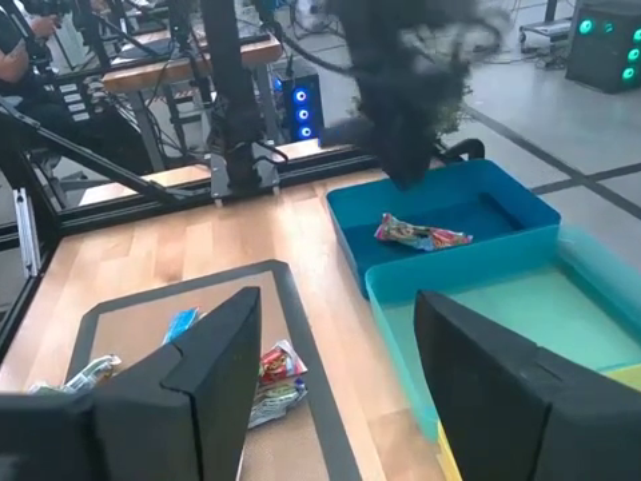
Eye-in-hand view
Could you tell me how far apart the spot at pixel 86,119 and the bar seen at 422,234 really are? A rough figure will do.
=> 1.9 m
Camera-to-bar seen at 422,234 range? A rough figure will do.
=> 0.6 m
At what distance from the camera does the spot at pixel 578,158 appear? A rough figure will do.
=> 2.4 m
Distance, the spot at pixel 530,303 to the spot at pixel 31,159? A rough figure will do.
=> 0.8 m
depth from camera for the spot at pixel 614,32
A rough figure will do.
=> 2.9 m
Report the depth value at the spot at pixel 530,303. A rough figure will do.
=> 0.5 m
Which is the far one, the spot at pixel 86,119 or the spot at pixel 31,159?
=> The spot at pixel 86,119
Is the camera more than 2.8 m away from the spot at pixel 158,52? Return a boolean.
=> False
